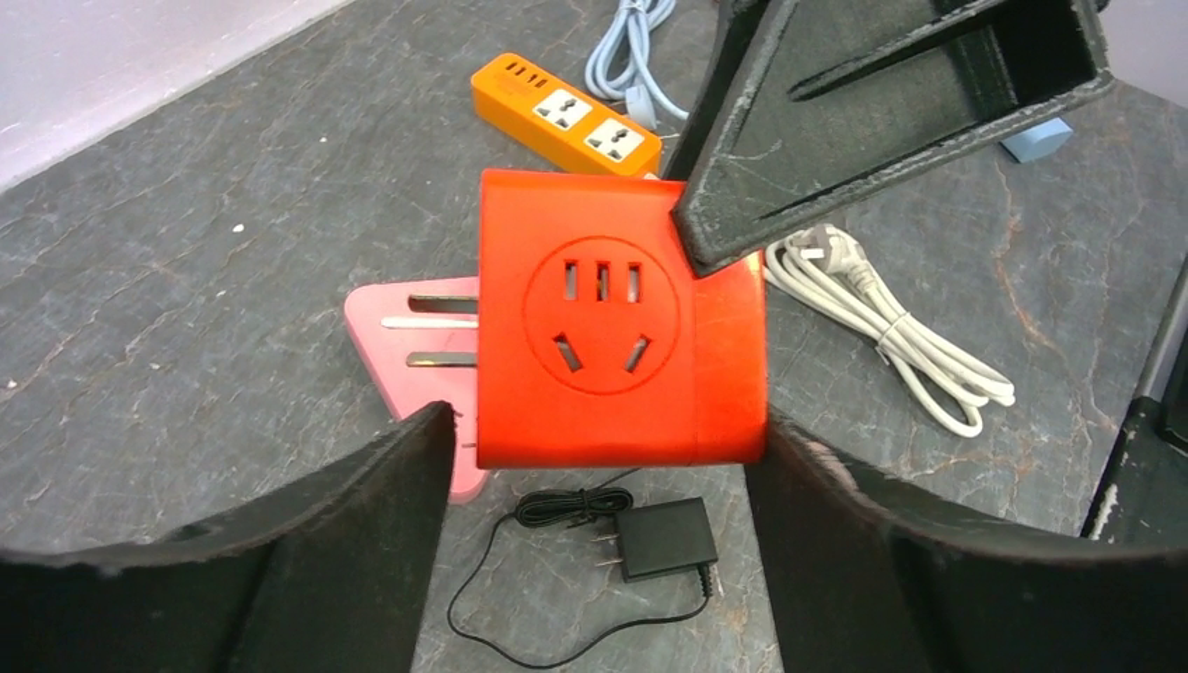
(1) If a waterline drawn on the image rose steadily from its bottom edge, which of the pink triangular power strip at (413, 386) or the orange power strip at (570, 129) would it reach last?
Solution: the orange power strip
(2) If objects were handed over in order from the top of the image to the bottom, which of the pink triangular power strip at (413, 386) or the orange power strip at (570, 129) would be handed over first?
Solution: the orange power strip
